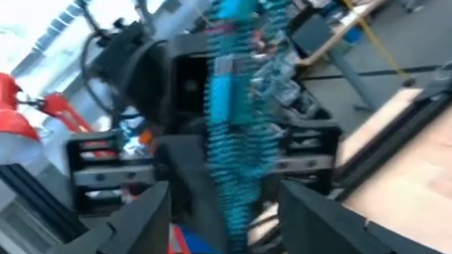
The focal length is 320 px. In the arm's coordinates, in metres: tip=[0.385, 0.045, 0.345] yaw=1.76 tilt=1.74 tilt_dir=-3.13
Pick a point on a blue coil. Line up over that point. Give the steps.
Blue coil: pixel (242, 139)
Where the gripper would land: below the picture
Error right in the picture ≈ 0.018 m
Error up in the picture ≈ 0.032 m
Picture right, in the arm's axes = (cos(yaw), sin(yaw)) = (cos(1.76), sin(1.76)) = (-0.188, 0.982)
Picture up, in the arm's axes = (-sin(yaw), cos(yaw)) = (-0.982, -0.188)
Move = error right × picture right + error up × picture up = 0.018 × (-0.188, 0.982) + 0.032 × (-0.982, -0.188) = (-0.035, 0.012) m
Target = tip + move = (0.385, 0.045) + (-0.035, 0.012) = (0.350, 0.057) m
Length of the move = √((-0.035)² + 0.012²) = 0.037 m
Lined up before moving (within 0.02 m)? 0.037 ≥ 0.02, so no
